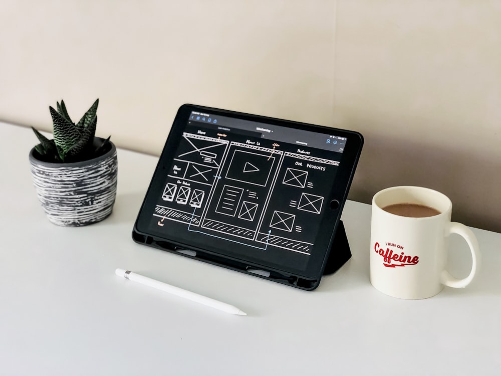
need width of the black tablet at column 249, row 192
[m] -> 0.232 m
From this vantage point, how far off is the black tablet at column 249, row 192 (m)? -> 1.006 m
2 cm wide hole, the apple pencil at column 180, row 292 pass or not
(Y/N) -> Y
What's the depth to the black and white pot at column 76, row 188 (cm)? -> 105.1 cm
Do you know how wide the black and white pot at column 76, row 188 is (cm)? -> 11.2 cm
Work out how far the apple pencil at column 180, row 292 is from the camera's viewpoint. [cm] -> 93.7 cm
